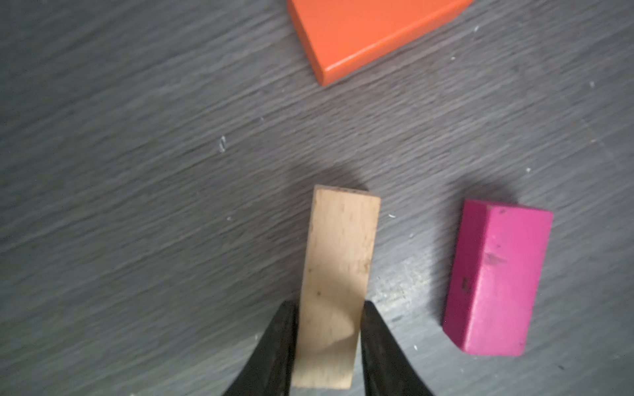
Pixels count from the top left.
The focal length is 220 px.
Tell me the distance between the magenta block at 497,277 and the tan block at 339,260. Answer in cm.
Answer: Approx. 6.4 centimeters.
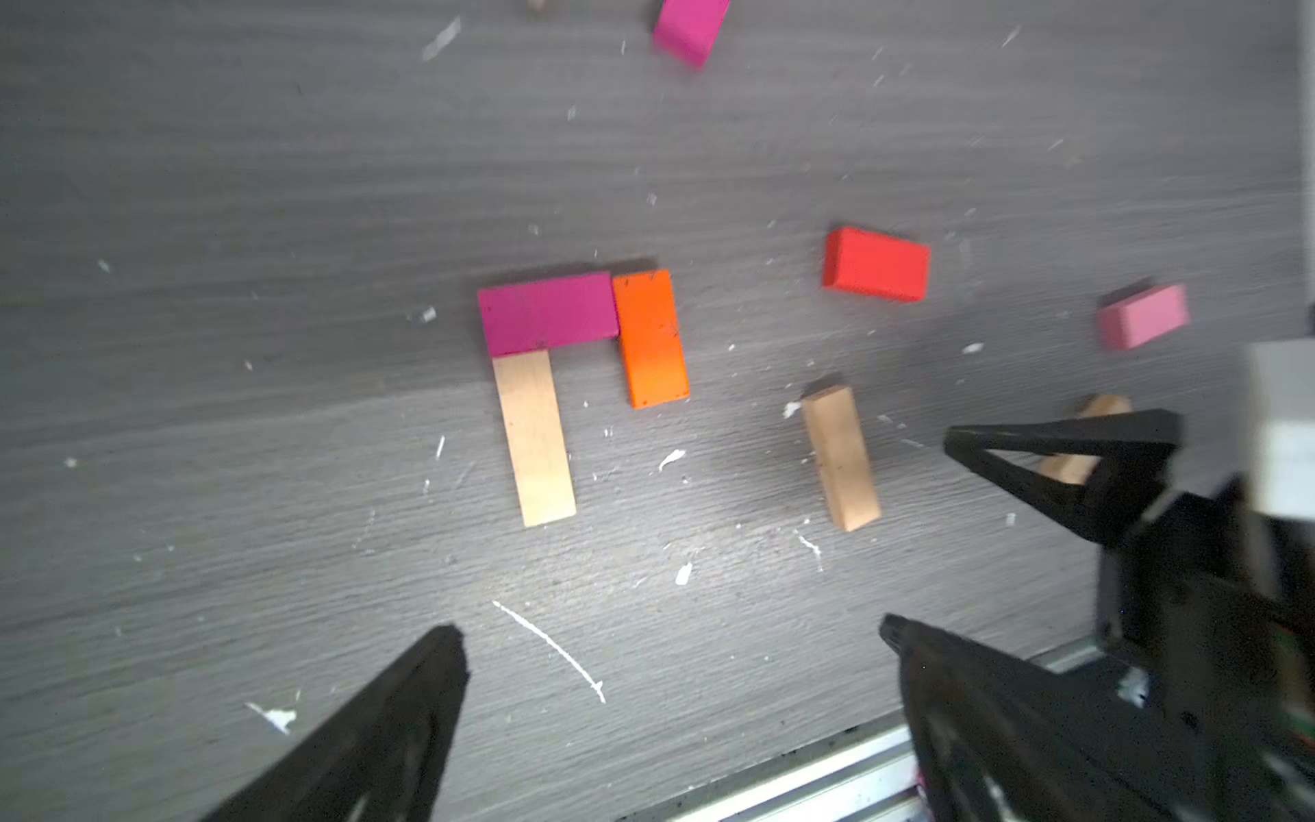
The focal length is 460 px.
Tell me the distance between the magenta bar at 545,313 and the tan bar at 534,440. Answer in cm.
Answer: Approx. 5.4 centimeters.
